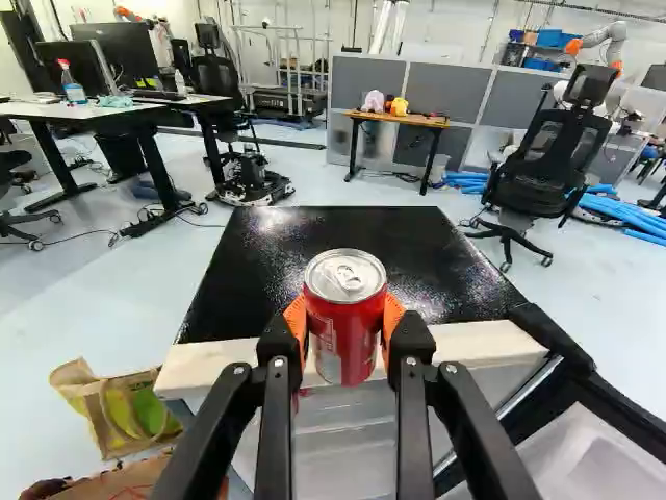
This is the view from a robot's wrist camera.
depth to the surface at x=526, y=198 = 64.0 inches
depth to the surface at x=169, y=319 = 48.3 inches
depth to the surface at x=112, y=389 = 28.6 inches
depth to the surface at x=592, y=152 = 54.0 inches
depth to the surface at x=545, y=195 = 62.2 inches
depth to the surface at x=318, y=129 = 193.0 inches
